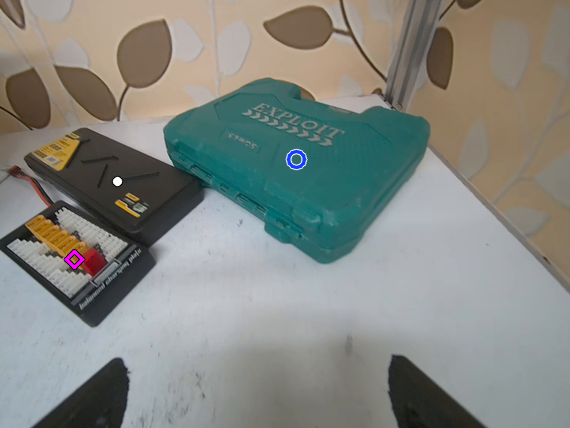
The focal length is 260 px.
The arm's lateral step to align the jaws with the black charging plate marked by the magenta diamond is 14.8cm to the left.
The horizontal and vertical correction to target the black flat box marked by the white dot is 15.0cm to the left and 0.4cm up.
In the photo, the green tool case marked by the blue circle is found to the right of the gripper.
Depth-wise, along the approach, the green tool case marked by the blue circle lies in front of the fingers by 16.9cm.
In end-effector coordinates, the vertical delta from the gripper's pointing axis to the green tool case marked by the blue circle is 3.5cm up.
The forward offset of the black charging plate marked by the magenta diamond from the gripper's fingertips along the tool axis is 11.4cm.
